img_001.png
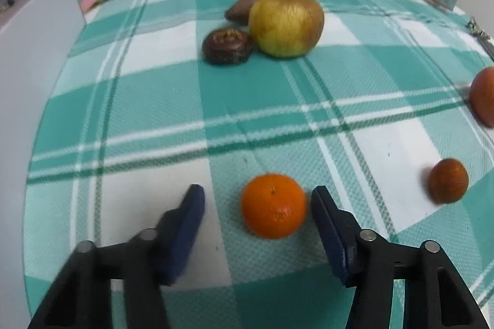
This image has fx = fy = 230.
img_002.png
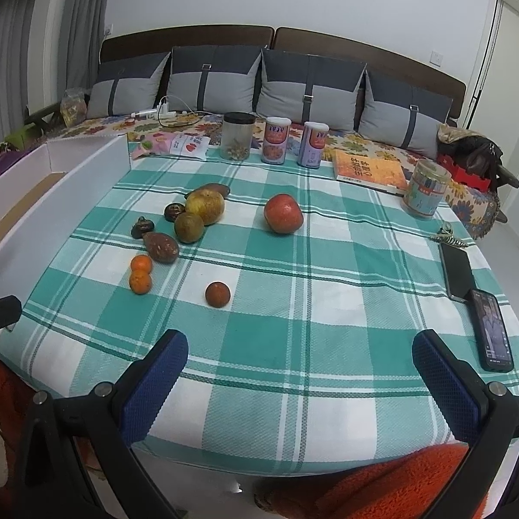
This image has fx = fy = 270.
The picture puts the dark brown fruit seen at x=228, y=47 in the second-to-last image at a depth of 17.7 centimetres.
